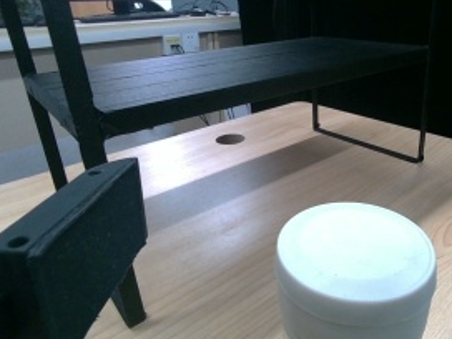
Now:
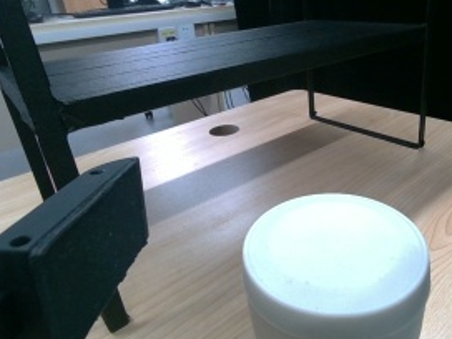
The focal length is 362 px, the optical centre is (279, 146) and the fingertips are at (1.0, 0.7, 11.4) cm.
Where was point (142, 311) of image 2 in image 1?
[157, 309]
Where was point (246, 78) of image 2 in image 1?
[264, 94]
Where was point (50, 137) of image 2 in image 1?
[89, 143]
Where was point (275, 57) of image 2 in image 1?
[291, 74]
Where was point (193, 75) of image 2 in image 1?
[217, 90]
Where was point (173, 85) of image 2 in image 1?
[199, 98]
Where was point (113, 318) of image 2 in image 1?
[131, 314]
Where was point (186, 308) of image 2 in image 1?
[200, 307]
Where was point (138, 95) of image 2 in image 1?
[167, 107]
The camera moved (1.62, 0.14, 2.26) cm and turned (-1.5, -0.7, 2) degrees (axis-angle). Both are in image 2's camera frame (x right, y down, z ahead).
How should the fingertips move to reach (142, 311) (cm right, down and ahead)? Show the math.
Match in image 1: (157, 309)
Lens distortion: small
Without the rotation = (157, 309) rotated by (1.5, 0.7, -2) degrees = (169, 301)
Shift in x = 169 - 142 = 27 px
Pixels from centre = 169 - 279 = -110 px
Depth = (focal length * move right - pixels from centre * move ahead) / shift = (362 * 1.62 - (-110) * 2.26) / 27 = (586.44 - (-248.6)) / 27 = 835.04 / 27 = 30.9 cm
Right of the camera ~ -11.8 cm
Down from the camera ~ 14.2 cm
From the fingertips = (right, down, depth) - fingertips = (-11.8, 14.2, 30.9) - (1.0, 0.7, 11.4) = (-12.8, 13.5, 19.5) cm
Between the fingers? no
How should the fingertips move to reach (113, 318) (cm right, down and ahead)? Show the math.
Match in image 1: (131, 314)
Lens distortion: small
Without the rotation = (131, 314) rotated by (1.5, 0.7, -2) degrees = (144, 307)
Shift in x = 144 - 113 = 31 px
Pixels from centre = 144 - 279 = -135 px
Depth = (focal length * move right - pixels from centre * move ahead) / shift = (362 * 1.62 - (-135) * 2.26) / 31 = (586.44 - (-305.1)) / 31 = 891.54 / 31 = 28.8 cm
Right of the camera ~ -13.3 cm
Down from the camera ~ 13.7 cm
From the fingertips = (right, down, depth) - fingertips = (-13.3, 13.7, 28.8) - (1.0, 0.7, 11.4) = (-14.3, 13.0, 17.4) cm
Between the fingers? no
